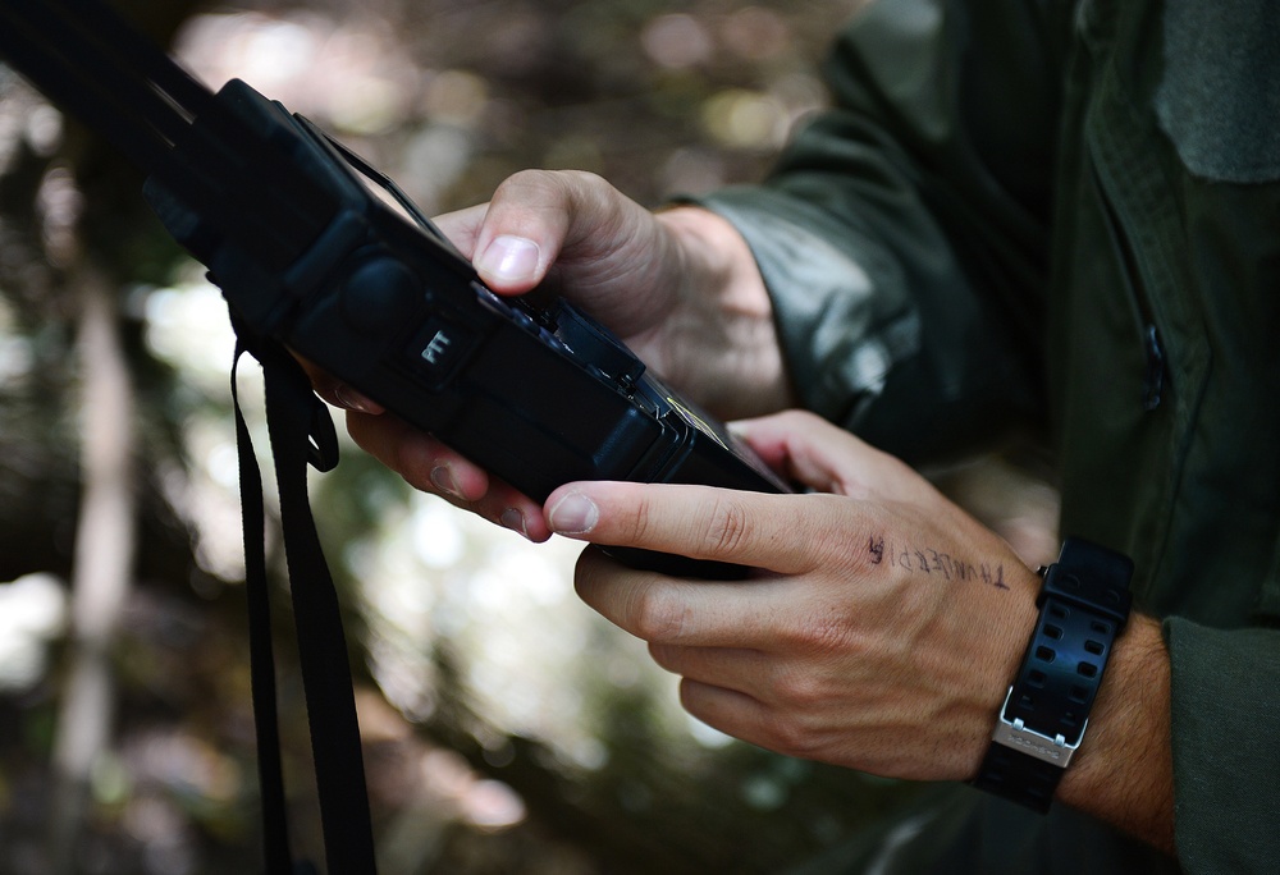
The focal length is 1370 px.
Query: What's the physical length of the watch buckle @ (1033, 738) in cm? Answer in JSON.
Result: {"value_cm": 2.7}
Query: Depth reading at the black plastic casing @ (449, 337) in cm? Answer in JSON.
Result: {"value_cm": 37.2}
Query: I need the length of the black wristwatch @ (1059, 674). Answer in cm. Answer in JSON.
Result: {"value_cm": 8.7}
